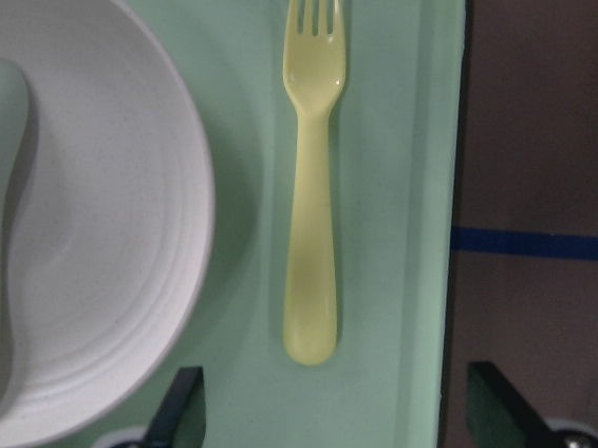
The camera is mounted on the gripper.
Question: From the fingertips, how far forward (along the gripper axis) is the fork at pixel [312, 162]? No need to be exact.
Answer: around 5 cm

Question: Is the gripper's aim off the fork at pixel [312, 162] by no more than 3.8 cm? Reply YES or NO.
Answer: NO

